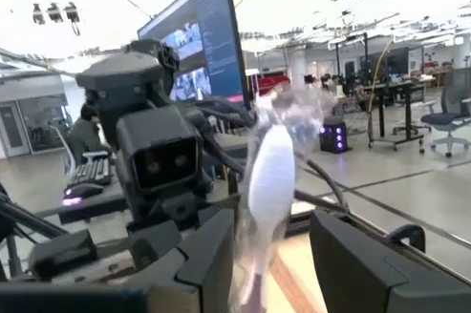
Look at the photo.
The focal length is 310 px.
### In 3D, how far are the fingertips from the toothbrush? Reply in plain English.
0.7 inches in a straight line.

